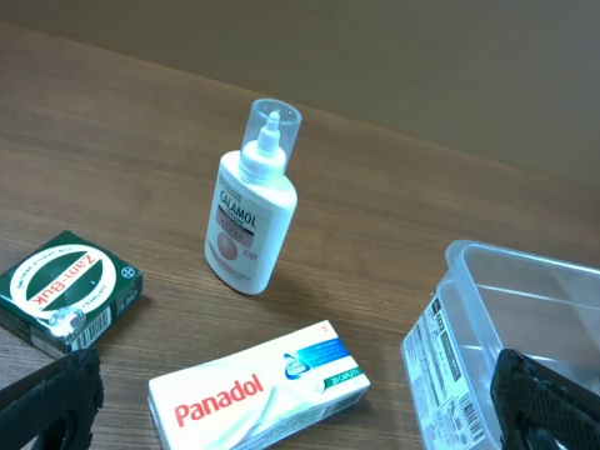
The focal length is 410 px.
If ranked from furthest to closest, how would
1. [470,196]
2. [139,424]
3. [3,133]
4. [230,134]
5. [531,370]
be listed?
[470,196]
[230,134]
[3,133]
[139,424]
[531,370]

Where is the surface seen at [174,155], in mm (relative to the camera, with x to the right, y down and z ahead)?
(-129, -71, 416)

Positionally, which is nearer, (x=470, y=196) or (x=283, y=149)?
(x=283, y=149)

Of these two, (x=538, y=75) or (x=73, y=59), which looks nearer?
(x=73, y=59)

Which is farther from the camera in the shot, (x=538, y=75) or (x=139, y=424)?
(x=538, y=75)

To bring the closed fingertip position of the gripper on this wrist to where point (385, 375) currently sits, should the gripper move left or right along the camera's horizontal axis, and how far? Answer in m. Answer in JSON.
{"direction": "right", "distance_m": 0.061}

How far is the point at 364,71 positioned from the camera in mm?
572

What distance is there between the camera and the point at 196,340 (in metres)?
0.266

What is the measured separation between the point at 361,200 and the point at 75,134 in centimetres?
30.1

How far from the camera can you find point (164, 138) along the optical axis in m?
0.434

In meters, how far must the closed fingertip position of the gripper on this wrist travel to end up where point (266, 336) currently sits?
0.195

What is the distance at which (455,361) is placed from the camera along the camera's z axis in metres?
0.230

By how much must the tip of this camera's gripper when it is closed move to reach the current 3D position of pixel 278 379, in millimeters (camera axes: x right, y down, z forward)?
(-12, 53, 133)

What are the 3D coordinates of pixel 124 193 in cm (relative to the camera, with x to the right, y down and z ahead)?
(-15.3, -2.8, 35.3)

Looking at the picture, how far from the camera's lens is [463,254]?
0.746ft

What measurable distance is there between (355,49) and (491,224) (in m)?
0.293

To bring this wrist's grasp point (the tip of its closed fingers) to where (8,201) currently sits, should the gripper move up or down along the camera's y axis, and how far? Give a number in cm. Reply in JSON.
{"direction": "up", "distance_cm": 5.2}

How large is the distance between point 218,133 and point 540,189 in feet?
1.638

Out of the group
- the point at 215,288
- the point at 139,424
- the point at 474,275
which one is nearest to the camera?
the point at 139,424

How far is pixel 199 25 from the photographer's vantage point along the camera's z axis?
1.762 feet

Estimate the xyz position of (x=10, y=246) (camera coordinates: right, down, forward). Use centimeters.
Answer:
(-20.0, 1.5, 27.8)

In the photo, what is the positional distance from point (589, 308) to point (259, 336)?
0.228 m

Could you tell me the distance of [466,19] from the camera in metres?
0.524

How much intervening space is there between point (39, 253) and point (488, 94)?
59.1 cm

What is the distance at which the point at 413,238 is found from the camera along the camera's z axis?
427 millimetres

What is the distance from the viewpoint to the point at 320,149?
1.694 ft

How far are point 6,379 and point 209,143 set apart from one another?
299 mm
